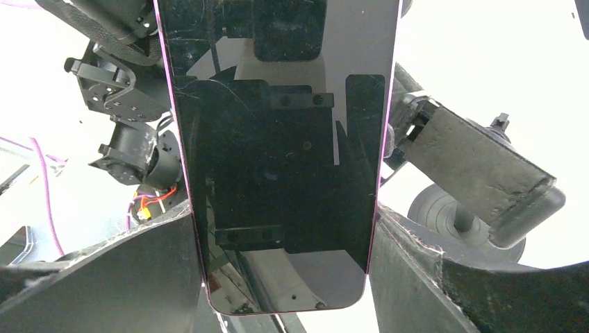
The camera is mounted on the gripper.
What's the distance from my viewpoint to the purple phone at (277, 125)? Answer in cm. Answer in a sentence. The range from the camera to the purple phone at (277, 125) is 9.7 cm.
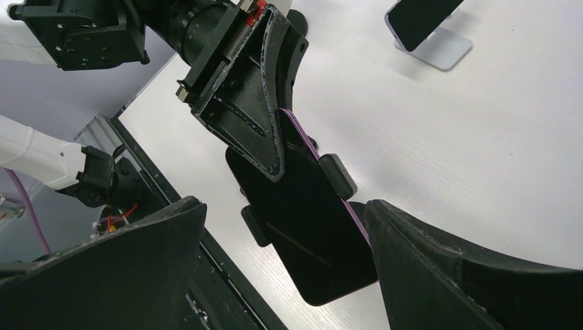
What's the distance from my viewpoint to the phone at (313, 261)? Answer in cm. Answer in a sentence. The range from the camera to the phone at (313, 261) is 22.3 cm.
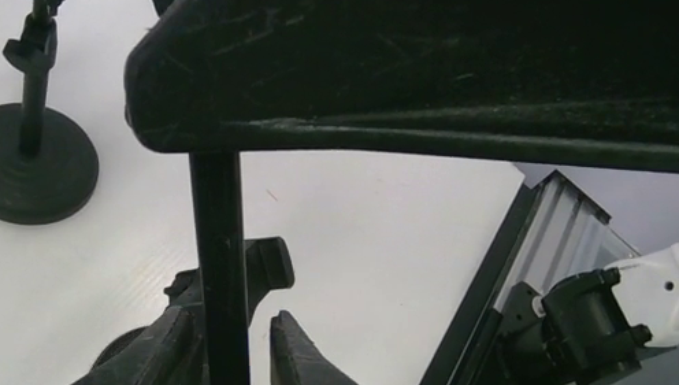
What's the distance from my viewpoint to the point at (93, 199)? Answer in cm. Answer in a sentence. The range from the camera to the point at (93, 199) is 46.9 cm.
